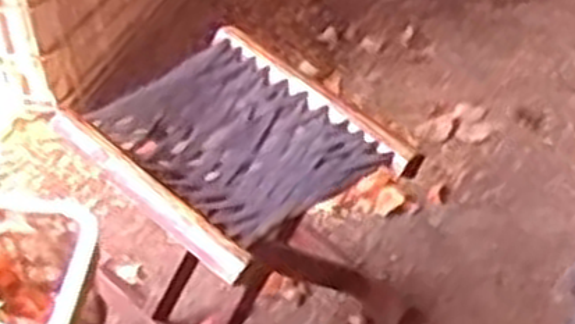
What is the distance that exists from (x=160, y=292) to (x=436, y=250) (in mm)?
359

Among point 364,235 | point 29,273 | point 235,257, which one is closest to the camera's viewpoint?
point 235,257

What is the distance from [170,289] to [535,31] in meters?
0.821

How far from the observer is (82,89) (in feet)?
5.194

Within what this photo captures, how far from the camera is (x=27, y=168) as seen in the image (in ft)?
4.798

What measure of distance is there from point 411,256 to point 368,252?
5.6 cm

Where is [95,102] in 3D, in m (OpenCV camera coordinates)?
(-0.279, -0.087, 1.614)

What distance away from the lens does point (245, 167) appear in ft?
3.729

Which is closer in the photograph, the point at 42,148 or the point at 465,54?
the point at 42,148

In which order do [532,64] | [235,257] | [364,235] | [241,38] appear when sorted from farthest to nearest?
[532,64] → [364,235] → [241,38] → [235,257]

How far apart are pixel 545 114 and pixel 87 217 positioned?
0.828 m

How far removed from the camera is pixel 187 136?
3.821 feet

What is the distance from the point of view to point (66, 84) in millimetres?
1545

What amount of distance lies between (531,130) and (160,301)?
2.077 feet

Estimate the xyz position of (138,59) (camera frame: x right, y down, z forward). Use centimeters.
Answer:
(-22.8, -15.8, 169.8)

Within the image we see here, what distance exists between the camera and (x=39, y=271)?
3.604 ft

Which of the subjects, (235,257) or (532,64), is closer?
(235,257)

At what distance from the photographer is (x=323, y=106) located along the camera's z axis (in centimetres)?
118.0

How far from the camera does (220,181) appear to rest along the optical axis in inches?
43.78

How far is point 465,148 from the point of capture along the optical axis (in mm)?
1550

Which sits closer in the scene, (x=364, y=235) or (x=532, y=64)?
(x=364, y=235)

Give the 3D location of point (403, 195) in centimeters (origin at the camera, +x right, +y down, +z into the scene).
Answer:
(15.7, 4.5, 146.5)

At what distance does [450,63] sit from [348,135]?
2.024 ft
